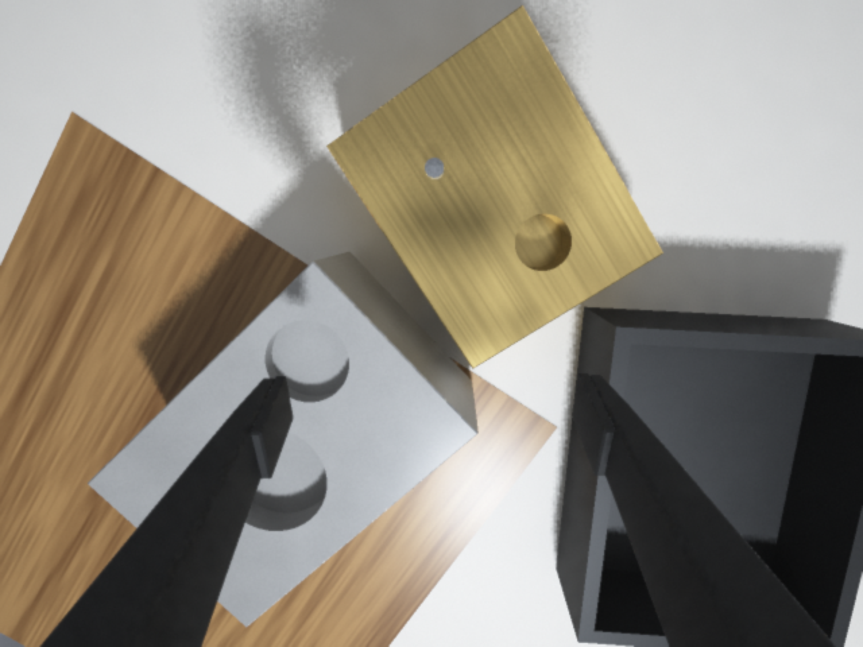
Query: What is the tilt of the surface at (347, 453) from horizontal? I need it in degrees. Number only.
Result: 0
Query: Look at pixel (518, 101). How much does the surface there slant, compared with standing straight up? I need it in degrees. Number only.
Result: 90
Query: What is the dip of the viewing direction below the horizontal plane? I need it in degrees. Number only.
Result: 78
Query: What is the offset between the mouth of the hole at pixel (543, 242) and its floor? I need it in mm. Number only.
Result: 15
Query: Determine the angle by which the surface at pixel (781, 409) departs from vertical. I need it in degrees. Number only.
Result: 90
